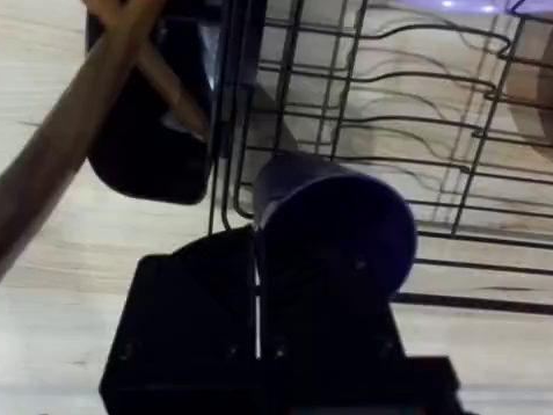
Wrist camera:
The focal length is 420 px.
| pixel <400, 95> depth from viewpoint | 12.5 inches |
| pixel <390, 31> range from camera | 11.7 inches |
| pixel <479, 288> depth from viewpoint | 15.4 inches |
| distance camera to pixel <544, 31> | 12.3 inches |
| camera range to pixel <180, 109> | 8.6 inches |
